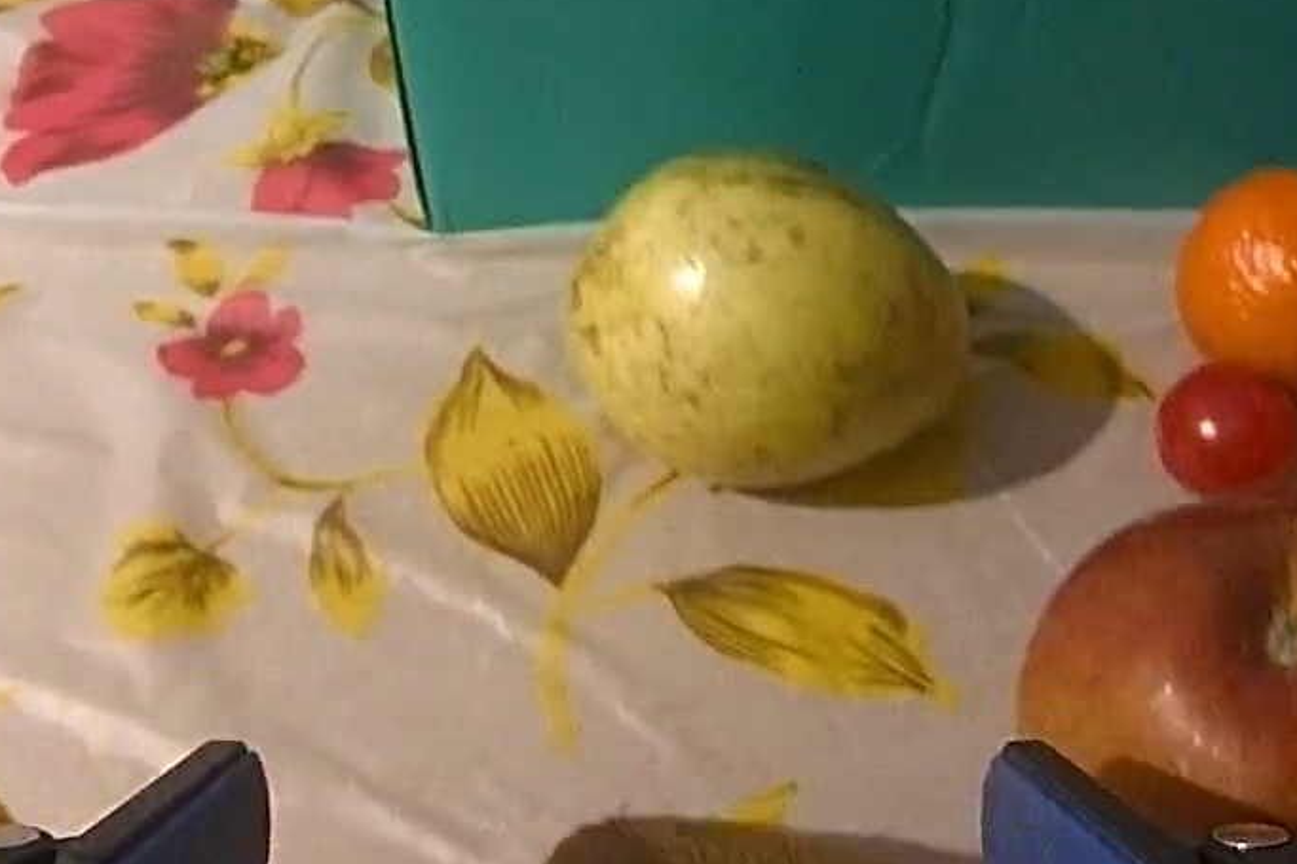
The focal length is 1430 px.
If x-coordinates increased from the right edge toward the left edge, would the cherry tomato @ [1229, 432] have a lower x-coordinate than the yellow-green pear? -> yes
If the yellow-green pear were stacked directly on top of the cherry tomato @ [1229, 432], which way would the yellow-green pear have to shift sideways in the image: right or left? -> right
